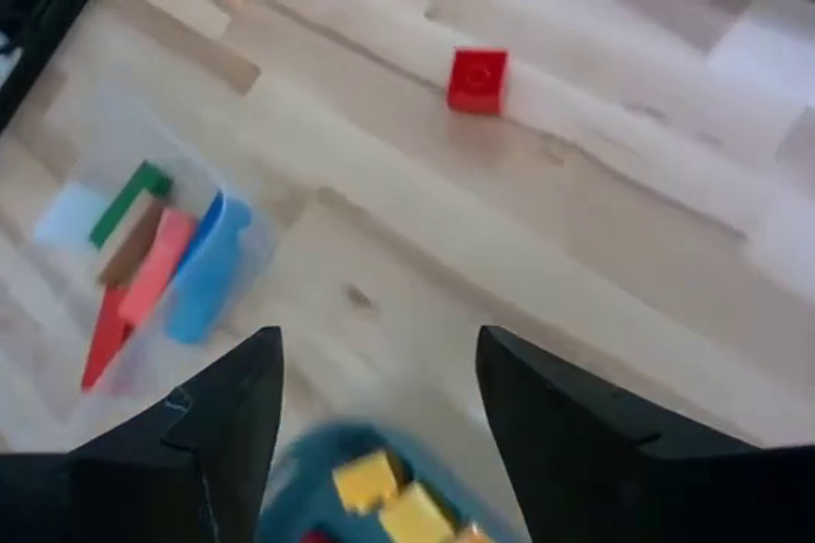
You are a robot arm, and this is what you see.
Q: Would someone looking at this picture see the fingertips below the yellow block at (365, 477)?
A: No
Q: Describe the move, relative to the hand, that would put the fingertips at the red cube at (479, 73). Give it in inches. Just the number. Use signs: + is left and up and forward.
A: [-2.7, 2.4, 8.6]
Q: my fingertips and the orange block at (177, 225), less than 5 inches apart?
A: No
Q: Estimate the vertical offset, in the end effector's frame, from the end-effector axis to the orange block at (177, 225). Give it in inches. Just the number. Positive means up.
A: -1.3
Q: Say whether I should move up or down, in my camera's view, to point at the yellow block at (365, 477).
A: down
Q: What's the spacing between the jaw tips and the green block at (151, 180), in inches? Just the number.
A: 11.8
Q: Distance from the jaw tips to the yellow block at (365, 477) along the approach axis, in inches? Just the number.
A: 4.3
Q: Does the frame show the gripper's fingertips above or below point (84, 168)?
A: Below
